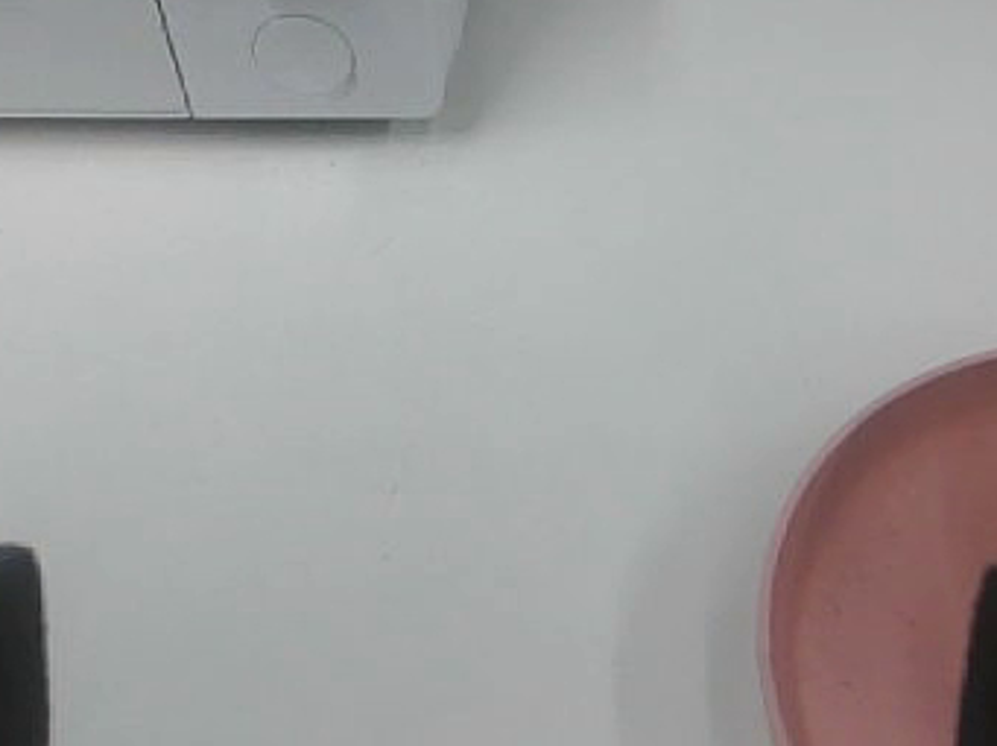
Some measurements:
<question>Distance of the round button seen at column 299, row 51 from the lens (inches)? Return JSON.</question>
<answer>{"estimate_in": 20.0}</answer>
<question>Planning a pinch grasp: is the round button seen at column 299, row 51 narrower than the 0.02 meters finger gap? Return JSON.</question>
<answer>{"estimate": false}</answer>
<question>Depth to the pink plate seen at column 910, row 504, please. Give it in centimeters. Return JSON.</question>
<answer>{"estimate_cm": 38.9}</answer>
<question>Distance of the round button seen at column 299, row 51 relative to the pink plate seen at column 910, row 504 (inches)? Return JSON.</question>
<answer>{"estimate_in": 10.1}</answer>
